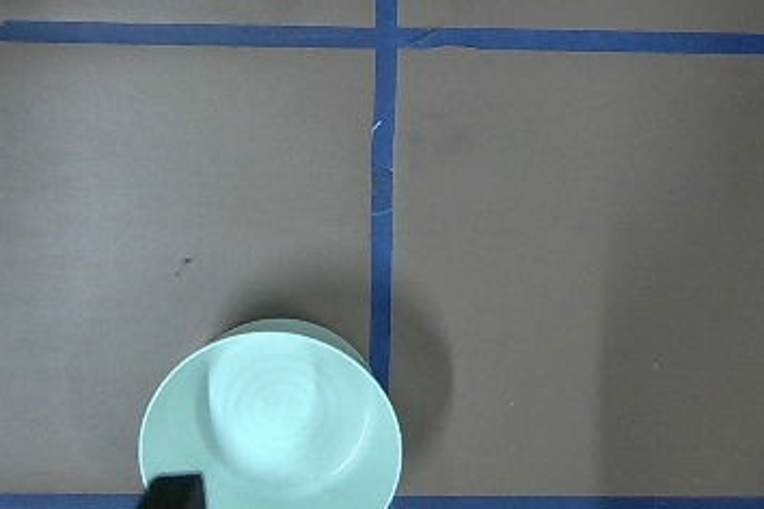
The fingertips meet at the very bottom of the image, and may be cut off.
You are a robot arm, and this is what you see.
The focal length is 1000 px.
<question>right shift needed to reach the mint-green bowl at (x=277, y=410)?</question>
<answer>No</answer>
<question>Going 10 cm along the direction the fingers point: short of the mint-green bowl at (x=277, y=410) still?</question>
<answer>Yes</answer>
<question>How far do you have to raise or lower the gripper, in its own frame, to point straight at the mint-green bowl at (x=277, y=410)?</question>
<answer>11.8 cm down</answer>
